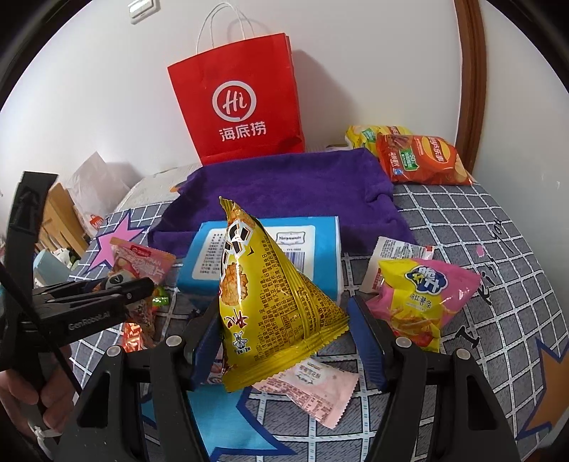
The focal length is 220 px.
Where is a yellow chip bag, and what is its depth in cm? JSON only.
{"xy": [277, 318], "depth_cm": 9.1}
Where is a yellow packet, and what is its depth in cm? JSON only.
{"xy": [358, 135], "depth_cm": 40.3}
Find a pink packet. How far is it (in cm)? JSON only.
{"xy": [320, 388], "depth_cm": 14.3}
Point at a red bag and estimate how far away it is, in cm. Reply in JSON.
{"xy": [235, 92], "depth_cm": 31.8}
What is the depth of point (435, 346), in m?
0.134
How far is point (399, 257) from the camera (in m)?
0.207
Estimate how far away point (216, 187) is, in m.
0.400
